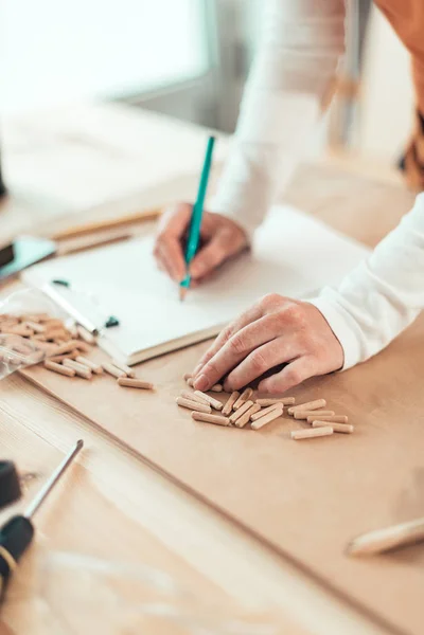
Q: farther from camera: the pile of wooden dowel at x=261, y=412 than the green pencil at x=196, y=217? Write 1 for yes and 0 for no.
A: 0
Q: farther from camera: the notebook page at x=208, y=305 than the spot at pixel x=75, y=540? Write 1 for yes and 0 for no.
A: 1
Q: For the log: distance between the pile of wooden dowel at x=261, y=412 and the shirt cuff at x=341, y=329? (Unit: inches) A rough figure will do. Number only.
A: 4
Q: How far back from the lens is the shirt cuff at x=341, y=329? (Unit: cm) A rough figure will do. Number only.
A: 82
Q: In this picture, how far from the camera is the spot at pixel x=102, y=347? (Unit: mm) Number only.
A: 860
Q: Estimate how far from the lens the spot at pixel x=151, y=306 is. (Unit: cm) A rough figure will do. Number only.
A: 91
